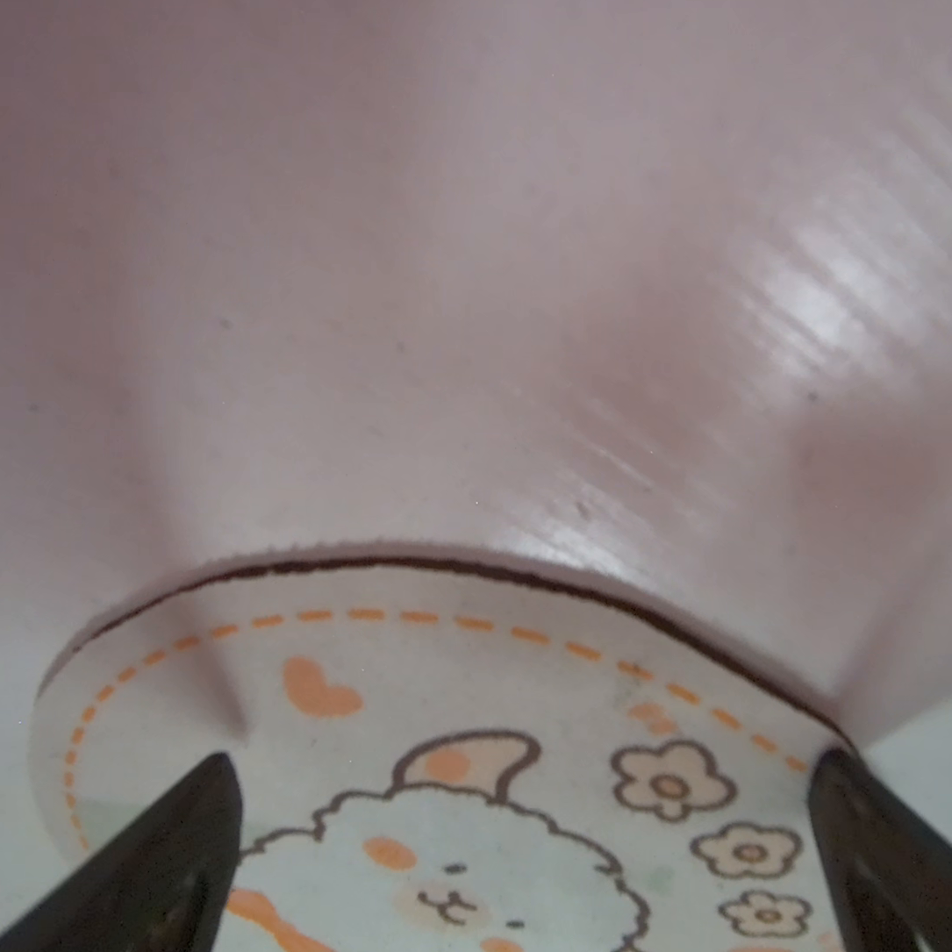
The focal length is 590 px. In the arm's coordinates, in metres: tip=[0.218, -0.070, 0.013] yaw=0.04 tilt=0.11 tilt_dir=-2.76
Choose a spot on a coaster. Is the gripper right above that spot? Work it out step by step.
Coaster: at (526, 788)
Going straight down, the gripper lands at: (545, 761)
Offset right in the image ≈ -0.003 m
Offset up in the image ≈ -0.007 m
Image right, in the arm's axes = (cos(yaw), sin(yaw)) = (cos(0.04), sin(0.04)) = (0.999, 0.040)
Image up, in the arm's axes = (-sin(yaw), cos(yaw)) = (-0.040, 0.999)
Move = offset right × image right + offset up × image up = -0.003 × (0.999, 0.040) + (-0.007) × (-0.040, 0.999) = (-0.003, -0.007) m
New position = tip + move = (0.218, -0.070) + (-0.003, -0.007) = (0.215, -0.077) m
Length of the move = √((-0.003)² + (-0.007)²) = 0.008 m
Lined up (within 0.02 m)? 0.008 < 0.02, so yes
